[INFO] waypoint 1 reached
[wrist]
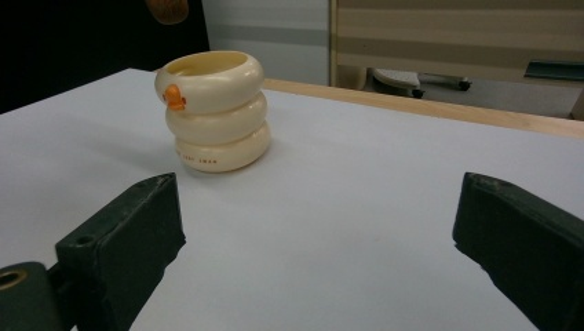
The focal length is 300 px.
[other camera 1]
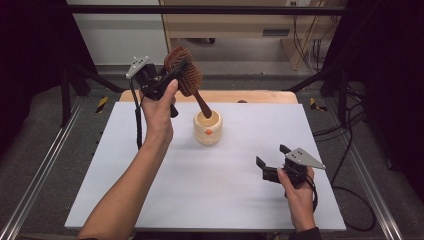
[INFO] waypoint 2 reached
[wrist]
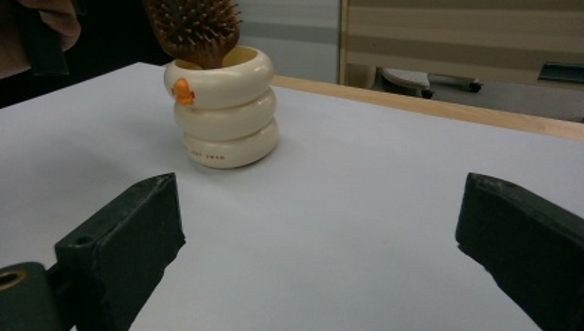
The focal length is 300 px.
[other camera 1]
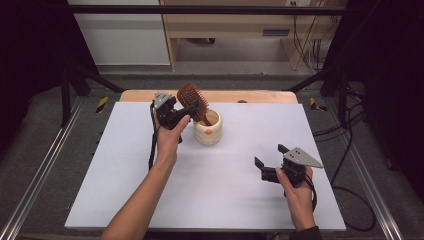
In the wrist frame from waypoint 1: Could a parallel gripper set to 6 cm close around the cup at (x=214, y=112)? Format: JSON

{"result": false}

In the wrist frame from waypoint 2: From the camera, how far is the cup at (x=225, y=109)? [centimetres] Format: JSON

{"result_cm": 26.5}

